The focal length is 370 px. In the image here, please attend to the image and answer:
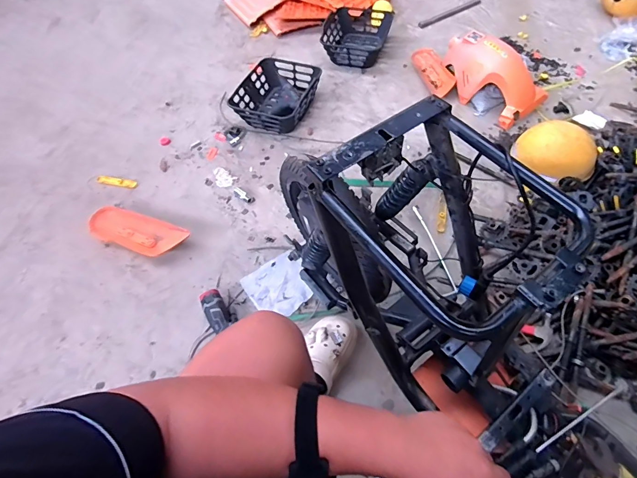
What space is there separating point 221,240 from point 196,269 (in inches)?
4.71

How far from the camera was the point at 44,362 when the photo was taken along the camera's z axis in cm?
102.9

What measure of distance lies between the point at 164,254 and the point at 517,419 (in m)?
1.042

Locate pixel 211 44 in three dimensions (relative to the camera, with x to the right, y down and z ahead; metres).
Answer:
(-0.550, -1.019, 1.907)

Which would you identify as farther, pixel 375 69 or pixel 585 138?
pixel 375 69

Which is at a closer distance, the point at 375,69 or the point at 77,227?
the point at 77,227

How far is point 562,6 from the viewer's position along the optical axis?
1.902 m

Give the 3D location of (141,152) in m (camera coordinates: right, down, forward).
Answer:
(-0.675, -0.338, 1.463)

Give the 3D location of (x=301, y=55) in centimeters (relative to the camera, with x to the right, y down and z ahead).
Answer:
(-7.9, -90.1, 175.2)

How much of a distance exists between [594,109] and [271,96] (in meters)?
1.374

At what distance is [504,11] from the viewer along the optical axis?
1849 millimetres

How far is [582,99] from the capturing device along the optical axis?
57.03 inches

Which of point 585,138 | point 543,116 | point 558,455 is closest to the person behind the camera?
point 558,455

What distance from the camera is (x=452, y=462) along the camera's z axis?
0.353 meters

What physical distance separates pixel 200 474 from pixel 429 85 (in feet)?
5.271

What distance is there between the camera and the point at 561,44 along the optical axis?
65.57 inches

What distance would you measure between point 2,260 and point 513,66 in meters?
1.845

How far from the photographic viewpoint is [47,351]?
1.049 meters

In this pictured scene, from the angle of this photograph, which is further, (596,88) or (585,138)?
(596,88)

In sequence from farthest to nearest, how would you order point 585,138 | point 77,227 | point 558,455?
1. point 77,227
2. point 585,138
3. point 558,455

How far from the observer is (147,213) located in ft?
4.259

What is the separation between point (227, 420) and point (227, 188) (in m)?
1.064

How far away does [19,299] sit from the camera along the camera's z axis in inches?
45.41
